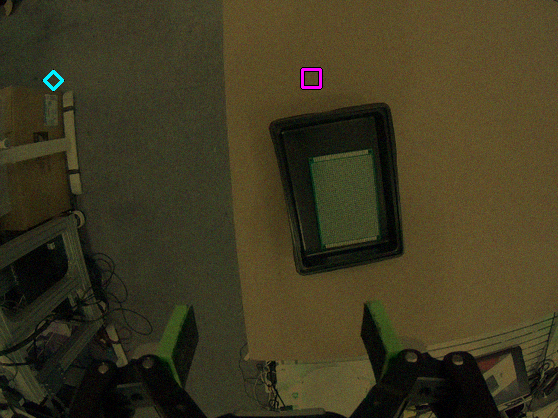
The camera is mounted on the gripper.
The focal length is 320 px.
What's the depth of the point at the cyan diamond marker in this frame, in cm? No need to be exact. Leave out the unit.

116

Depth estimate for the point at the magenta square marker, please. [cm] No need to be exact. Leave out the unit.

35

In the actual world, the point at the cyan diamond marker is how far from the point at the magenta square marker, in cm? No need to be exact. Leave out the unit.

149

